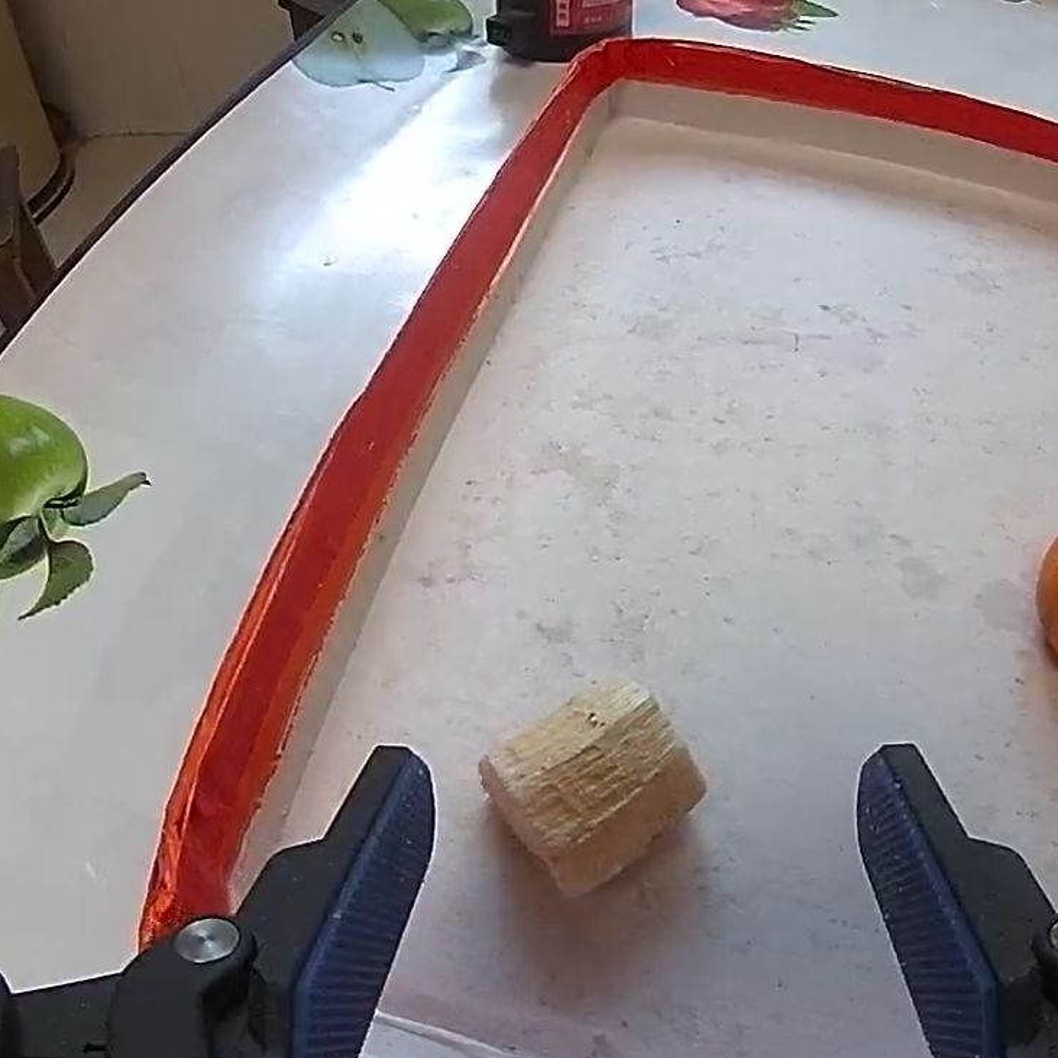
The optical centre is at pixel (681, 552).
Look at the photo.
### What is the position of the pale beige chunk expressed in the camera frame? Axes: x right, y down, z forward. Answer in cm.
(-0.8, 4.2, 13.5)

